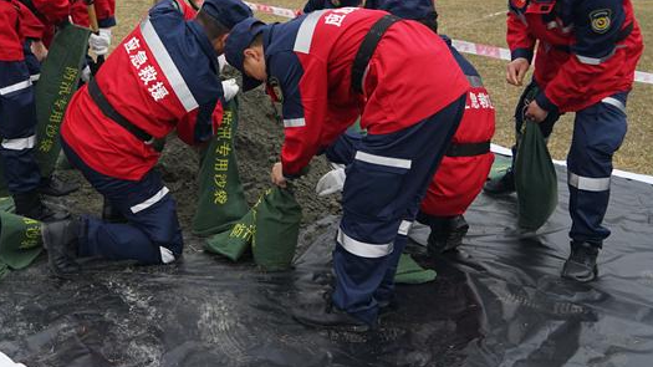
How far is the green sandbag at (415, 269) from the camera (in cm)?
392.0
